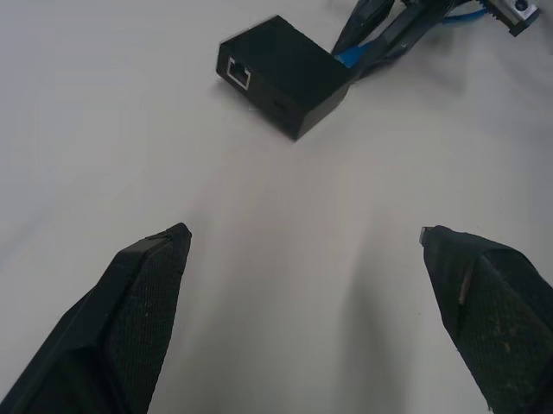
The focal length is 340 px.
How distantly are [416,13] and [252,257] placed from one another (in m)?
0.17

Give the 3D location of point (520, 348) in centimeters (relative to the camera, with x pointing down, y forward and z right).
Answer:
(2.6, 6.1, 4.4)

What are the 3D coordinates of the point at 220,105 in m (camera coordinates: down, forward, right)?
(-0.054, 0.177, -0.029)

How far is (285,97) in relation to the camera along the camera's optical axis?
0.531ft

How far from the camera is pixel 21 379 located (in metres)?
0.06

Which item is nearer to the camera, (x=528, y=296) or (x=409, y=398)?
(x=528, y=296)

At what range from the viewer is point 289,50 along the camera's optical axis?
7.00 inches

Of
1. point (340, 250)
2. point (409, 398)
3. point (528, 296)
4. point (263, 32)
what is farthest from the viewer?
point (263, 32)

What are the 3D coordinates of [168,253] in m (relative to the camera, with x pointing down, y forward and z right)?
(0.011, 0.087, -0.028)

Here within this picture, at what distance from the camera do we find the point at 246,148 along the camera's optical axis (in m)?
0.17

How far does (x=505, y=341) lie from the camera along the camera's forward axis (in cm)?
6.4

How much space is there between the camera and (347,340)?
0.13 meters

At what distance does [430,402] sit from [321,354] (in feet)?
0.13

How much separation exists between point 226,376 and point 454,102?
0.20 metres

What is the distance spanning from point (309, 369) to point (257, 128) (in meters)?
0.12

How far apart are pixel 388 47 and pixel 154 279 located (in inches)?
7.32

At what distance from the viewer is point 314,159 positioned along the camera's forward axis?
17.4 centimetres

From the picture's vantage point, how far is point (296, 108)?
0.16m

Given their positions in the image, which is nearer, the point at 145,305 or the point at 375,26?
the point at 145,305

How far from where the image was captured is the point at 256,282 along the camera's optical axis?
134mm

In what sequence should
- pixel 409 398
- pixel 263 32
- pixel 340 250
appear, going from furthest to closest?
pixel 263 32 → pixel 340 250 → pixel 409 398

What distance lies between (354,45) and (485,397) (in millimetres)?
193

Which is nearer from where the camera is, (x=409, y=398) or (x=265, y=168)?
(x=409, y=398)
